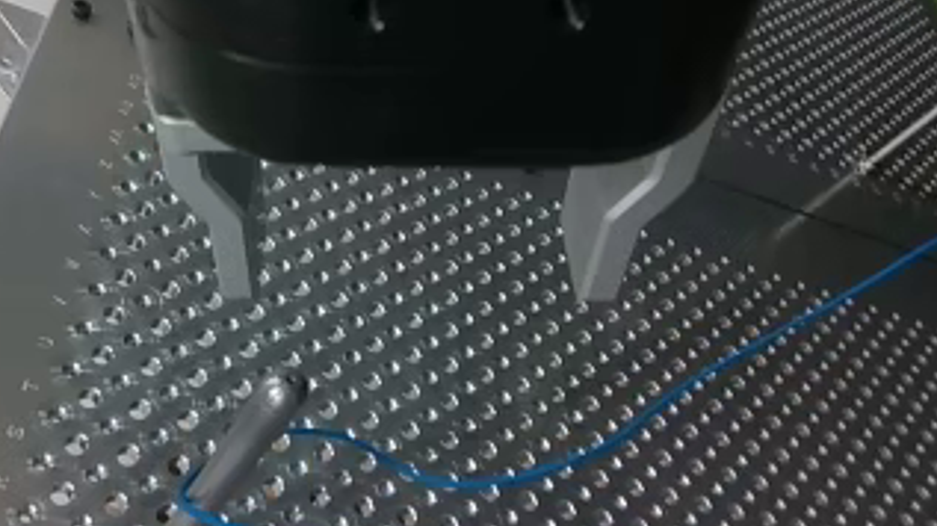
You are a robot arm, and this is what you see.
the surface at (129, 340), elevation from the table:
0 mm
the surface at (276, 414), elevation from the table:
150 mm
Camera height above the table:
347 mm
